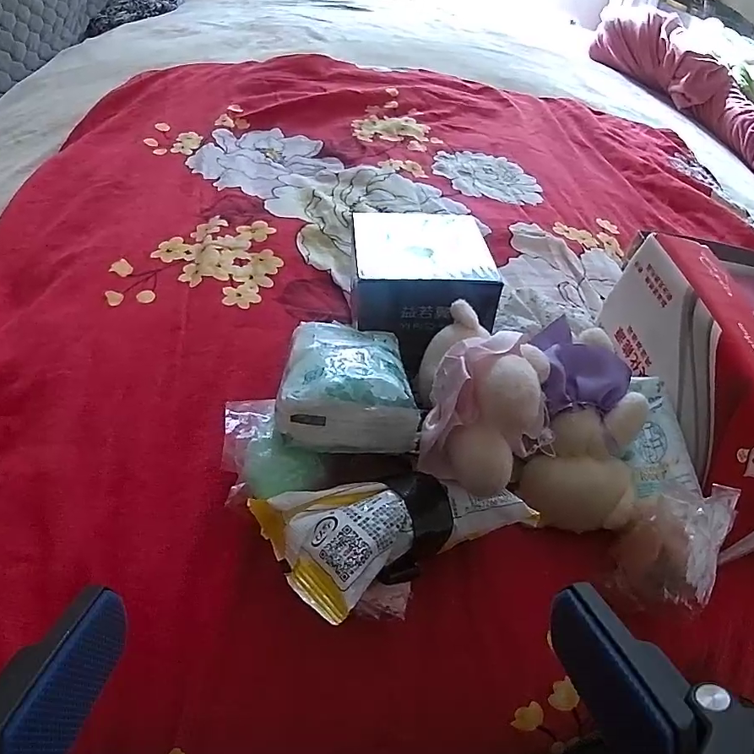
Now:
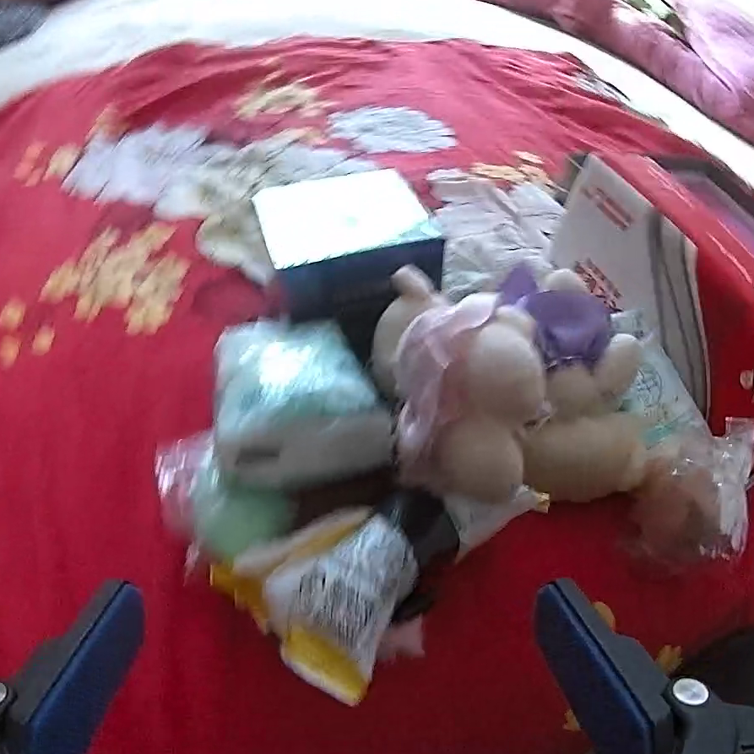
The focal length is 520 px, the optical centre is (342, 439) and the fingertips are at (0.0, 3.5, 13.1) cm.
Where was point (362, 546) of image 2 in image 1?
[372, 506]
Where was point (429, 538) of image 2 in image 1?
[428, 517]
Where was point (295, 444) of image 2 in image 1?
[338, 417]
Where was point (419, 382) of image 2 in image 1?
[447, 391]
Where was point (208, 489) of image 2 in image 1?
[263, 438]
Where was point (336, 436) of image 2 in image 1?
[373, 419]
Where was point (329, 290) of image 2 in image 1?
[397, 306]
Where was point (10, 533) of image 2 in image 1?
[84, 444]
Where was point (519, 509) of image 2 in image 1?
[512, 518]
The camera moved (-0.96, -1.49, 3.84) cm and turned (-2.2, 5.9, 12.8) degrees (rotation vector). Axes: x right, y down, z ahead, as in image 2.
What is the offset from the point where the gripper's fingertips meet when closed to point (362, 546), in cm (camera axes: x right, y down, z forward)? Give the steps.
Match in image 1: (372, 506)
Lens distortion: small
With the camera's turn undone = (372, 506) rotated by (2.2, -5.9, -12.8) degrees = (331, 484)
Shift in y = 484 − 546 = -62 px
Pixels from centre = 484 − 439 = 45 px
Depth = (focal length × move down − pixels from centre × move ahead) / shift = (520 × (-1.49) − 45 × 3.84) / (-62) = (-774.8 − 172.8) / (-62) = -947.6 / (-62) = 15.3 cm
Right of the camera = (x − centre x) × depth / focal length = (362 − 342) × 15.3 / 520 = 0.6 cm
Down from the camera = (y − centre y) × depth / focal length = (546 − 439) × 15.3 / 520 = 3.1 cm
From the fingertips = (right, down, depth) − fingertips = (0.6, 3.1, 15.3) − (0.0, 3.5, 13.1) = (0.6, -0.4, 2.2) cm
Would closing now pinch that exact spot? no
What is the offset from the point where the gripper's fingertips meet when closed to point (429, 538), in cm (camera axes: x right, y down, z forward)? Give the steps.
Match in image 1: (428, 517)
Lens distortion: small
With the camera's turn undone = (428, 517) rotated by (2.2, -5.9, -12.8) degrees = (387, 481)
Shift in y = 481 − 538 = -57 px
Pixels from centre = 481 − 439 = 42 px
Depth = (focal length × move down − pixels from centre × move ahead) / shift = (520 × (-1.49) − 42 × 3.84) / (-57) = (-774.8 − 161.28) / (-57) = -936.08 / (-57) = 16.4 cm
Right of the camera = (x − centre x) × depth / focal length = (429 − 342) × 16.4 / 520 = 2.7 cm
Down from the camera = (y − centre y) × depth / focal length = (538 − 439) × 16.4 / 520 = 3.1 cm
From the fingertips = (right, down, depth) − fingertips = (2.7, 3.1, 16.4) − (0.0, 3.5, 13.1) = (2.7, -0.4, 3.3) cm
Would closing now pinch that exact spot? no
